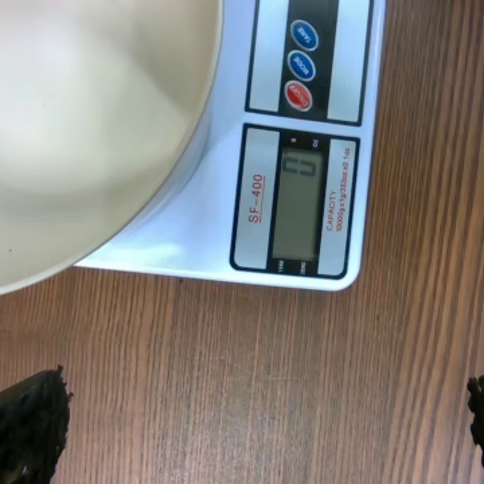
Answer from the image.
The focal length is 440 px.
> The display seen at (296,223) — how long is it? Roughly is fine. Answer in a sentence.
I'd guess 5 centimeters.
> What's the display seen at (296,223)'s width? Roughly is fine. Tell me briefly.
Looks like 2 centimeters.
